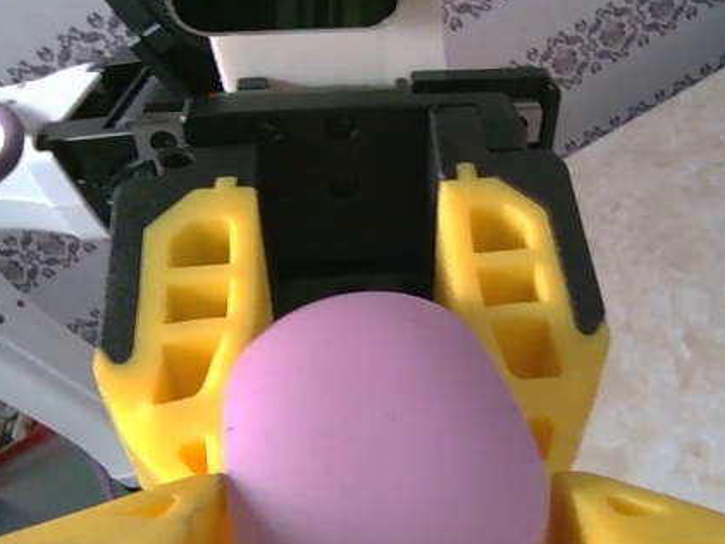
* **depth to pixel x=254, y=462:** 8.6 cm
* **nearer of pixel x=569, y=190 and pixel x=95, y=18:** Pixel x=569, y=190
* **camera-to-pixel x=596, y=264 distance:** 61.4 cm
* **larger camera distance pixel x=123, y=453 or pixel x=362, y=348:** Pixel x=123, y=453
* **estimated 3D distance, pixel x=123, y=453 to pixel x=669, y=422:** 39.3 cm
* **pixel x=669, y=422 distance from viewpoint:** 48.3 cm
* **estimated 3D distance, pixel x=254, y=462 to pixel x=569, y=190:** 7.6 cm
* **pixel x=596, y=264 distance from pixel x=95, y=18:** 52.1 cm
